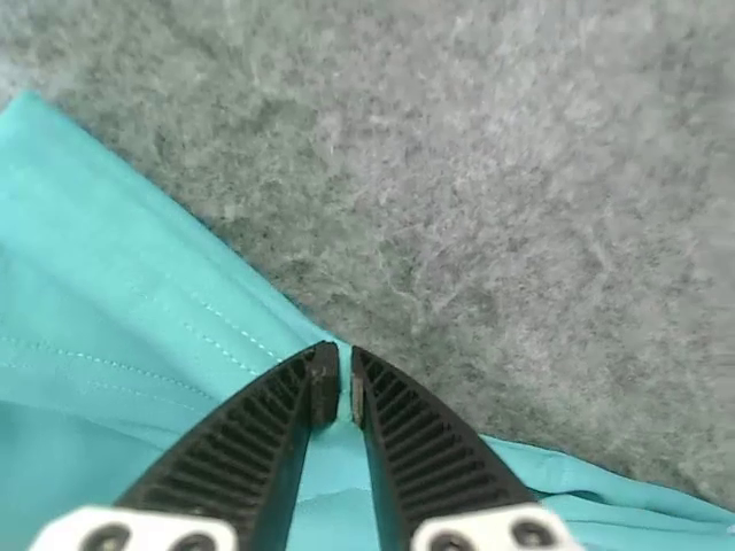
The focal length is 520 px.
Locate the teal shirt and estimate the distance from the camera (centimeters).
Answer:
(116,346), 14.6 centimeters

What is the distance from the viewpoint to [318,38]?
135 mm

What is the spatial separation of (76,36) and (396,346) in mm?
123

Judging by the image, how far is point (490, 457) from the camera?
9.2cm

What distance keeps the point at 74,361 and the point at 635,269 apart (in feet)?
0.543

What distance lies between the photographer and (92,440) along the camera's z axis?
0.159m

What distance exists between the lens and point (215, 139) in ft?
0.469

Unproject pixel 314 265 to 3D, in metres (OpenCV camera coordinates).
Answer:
(-0.019, -0.003, 0.156)

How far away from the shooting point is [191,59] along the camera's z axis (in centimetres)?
13.6

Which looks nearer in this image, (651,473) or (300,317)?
(300,317)

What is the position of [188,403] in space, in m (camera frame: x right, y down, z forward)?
(-0.056, 0.037, 0.153)

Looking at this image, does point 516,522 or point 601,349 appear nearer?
point 516,522

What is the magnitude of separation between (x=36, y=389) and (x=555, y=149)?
0.160 meters

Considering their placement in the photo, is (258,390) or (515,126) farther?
(515,126)

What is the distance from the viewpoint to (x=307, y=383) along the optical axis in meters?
0.114

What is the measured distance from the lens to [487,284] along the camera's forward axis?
158mm

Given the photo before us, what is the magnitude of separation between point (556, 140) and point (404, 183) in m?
0.044

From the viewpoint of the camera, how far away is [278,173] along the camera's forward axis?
14.6cm
